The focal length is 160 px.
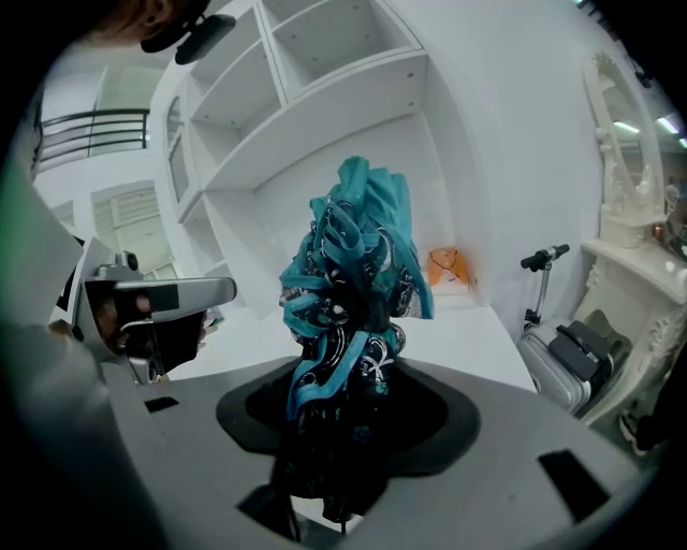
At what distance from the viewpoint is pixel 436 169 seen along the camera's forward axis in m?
0.395

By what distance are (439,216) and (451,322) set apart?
32.7 cm

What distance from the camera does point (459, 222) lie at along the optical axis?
0.366 metres

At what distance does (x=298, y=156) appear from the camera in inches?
19.08

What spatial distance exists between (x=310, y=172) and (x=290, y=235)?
268mm

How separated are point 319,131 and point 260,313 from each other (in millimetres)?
662

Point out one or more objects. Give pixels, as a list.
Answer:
- scooter (569,356)
- folded umbrella (354,270)

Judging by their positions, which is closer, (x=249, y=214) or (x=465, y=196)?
(x=465, y=196)

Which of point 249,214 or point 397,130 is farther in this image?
point 249,214

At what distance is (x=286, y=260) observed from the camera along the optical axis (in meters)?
0.716

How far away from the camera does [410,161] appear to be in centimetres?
41.2

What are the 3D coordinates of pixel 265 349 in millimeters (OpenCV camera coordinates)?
(-224, 202, 392)

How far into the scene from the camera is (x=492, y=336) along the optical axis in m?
0.214

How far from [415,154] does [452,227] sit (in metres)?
0.247

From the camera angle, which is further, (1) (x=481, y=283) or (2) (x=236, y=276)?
(2) (x=236, y=276)

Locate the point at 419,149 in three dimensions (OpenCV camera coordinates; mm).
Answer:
(211, -372, 389)

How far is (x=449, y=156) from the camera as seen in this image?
0.290m

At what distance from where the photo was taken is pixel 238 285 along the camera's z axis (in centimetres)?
52.9
